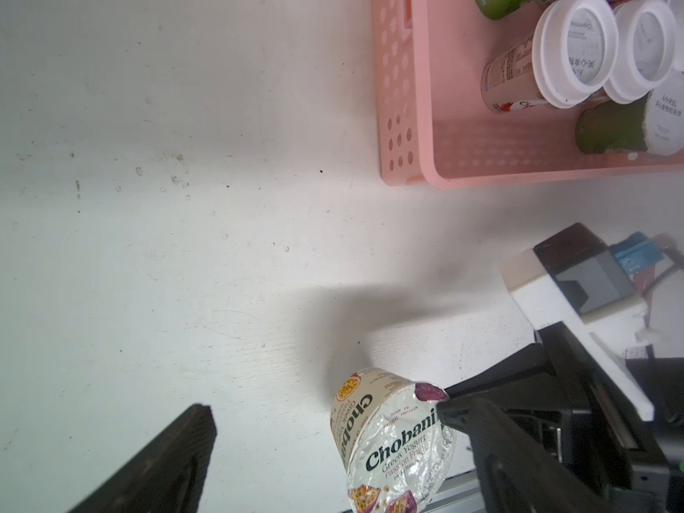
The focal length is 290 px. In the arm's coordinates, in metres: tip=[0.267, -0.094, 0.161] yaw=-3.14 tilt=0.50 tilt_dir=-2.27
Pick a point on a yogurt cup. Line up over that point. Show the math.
Yogurt cup: at (395, 442)
Spot straight below the gripper: (282, 300)
Error right in the picture ≈ 0.061 m
Error up in the picture ≈ -0.076 m
Picture right, in the arm's axes = (cos(yaw), sin(yaw)) = (cos(-3.14), sin(-3.14)) = (-1.000, -0.002)
Picture up, in the arm's axes = (-sin(yaw), cos(yaw)) = (0.002, -1.000)
Move = error right × picture right + error up × picture up = 0.061 × (-1.000, -0.002) + (-0.076) × (0.002, -1.000) = (-0.061, 0.076) m
Target = tip + move = (0.267, -0.094) + (-0.061, 0.076) = (0.206, -0.018) m
Distance to move = √((-0.061)² + 0.076²) = 0.097 m
Lined up to begin with (within 0.02 m)? 0.097 ≥ 0.02, so no
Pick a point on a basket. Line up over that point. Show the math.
Basket: at (469, 155)
Spot straight below the gripper: (282, 300)
Error right in the picture ≈ 0.182 m
Error up in the picture ≈ 0.121 m
Picture right, in the arm's axes = (cos(yaw), sin(yaw)) = (cos(-3.14), sin(-3.14)) = (-1.000, -0.002)
Picture up, in the arm's axes = (-sin(yaw), cos(yaw)) = (0.002, -1.000)
Move = error right × picture right + error up × picture up = 0.182 × (-1.000, -0.002) + 0.121 × (0.002, -1.000) = (-0.182, -0.121) m
Target = tip + move = (0.267, -0.094) + (-0.182, -0.121) = (0.085, -0.215) m
Distance to move = √((-0.182)² + (-0.121)²) = 0.219 m
Lined up to begin with (within 0.02 m)? 0.219 ≥ 0.02, so no
